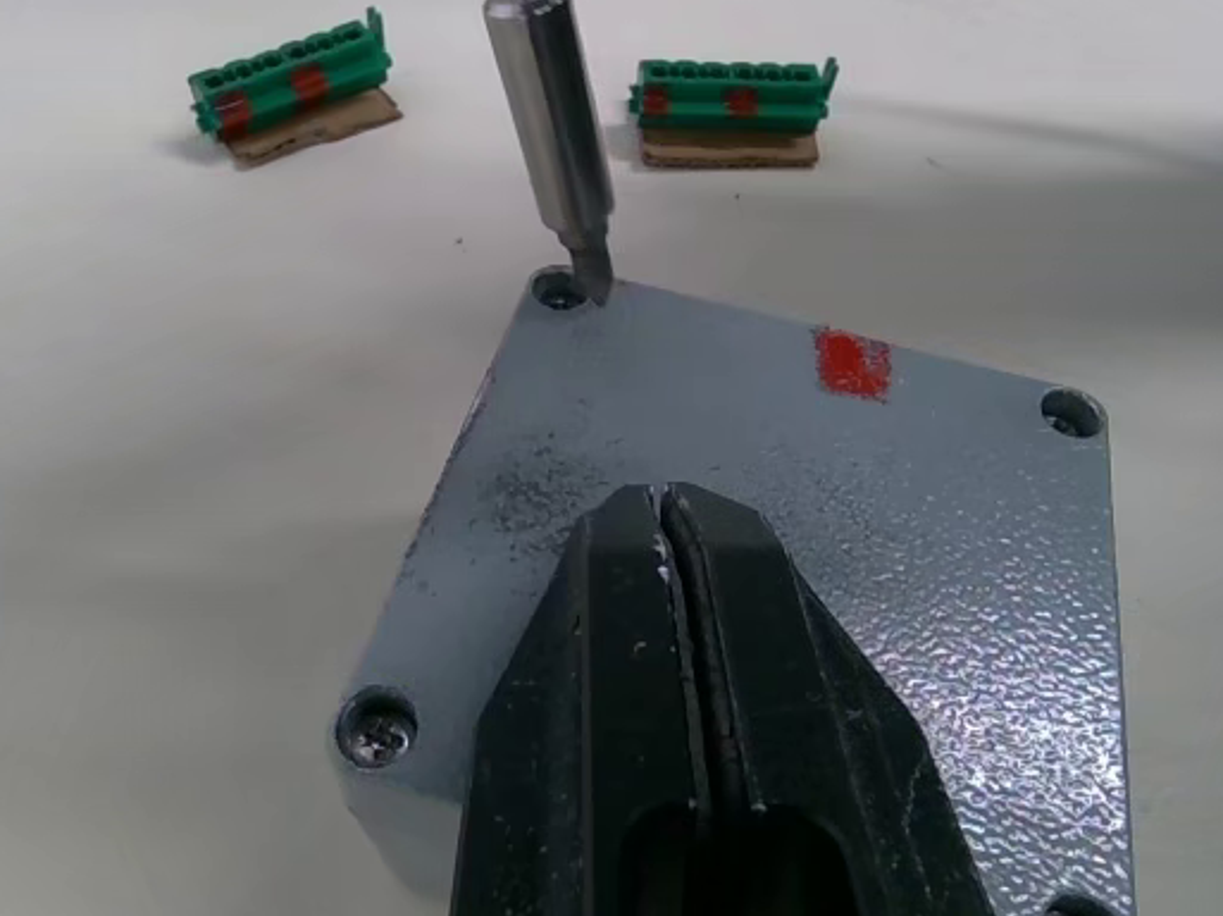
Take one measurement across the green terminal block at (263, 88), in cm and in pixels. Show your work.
Real size ≈ 4.6 cm
Edges: (196, 114), (383, 43)
Size in pixels = √((383 - 196)² + (114 - 43)²) = 200 px
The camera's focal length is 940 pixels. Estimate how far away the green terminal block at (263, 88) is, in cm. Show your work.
Depth = focal length × real size / size in pixels = 940 × 4.6 / 200 = 21.6 cm
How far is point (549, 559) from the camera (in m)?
0.102
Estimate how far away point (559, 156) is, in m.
0.114
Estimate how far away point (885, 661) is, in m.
0.096
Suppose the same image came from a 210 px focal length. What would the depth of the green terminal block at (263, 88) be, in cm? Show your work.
Depth = focal length × real size / size in pixels = 210 × 4.6 / 200 = 4.8 cm
